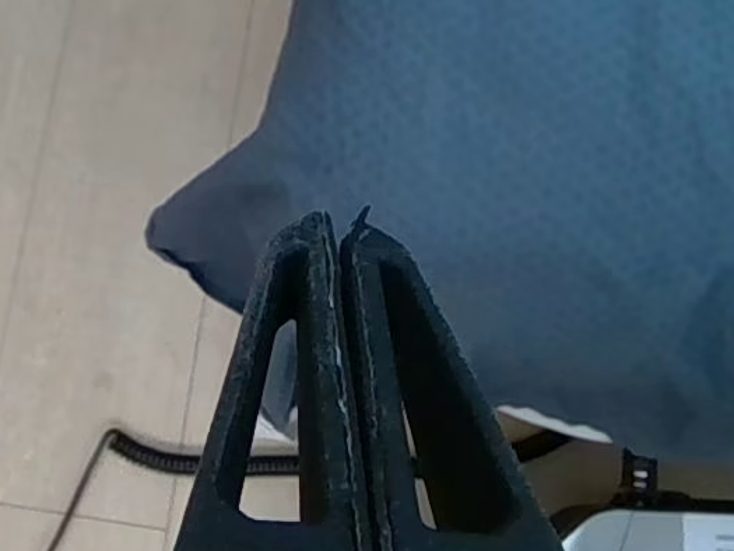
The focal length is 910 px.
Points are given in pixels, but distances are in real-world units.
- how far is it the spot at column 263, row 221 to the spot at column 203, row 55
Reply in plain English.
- The vector from the spot at column 263, row 221 to the spot at column 203, row 55 has a length of 655 mm.
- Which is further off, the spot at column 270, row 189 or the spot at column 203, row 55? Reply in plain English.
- For the spot at column 270, row 189 versus the spot at column 203, row 55, the deeper object is the spot at column 203, row 55.
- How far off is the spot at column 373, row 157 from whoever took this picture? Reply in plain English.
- The camera sees the spot at column 373, row 157 at a depth of 396 mm.
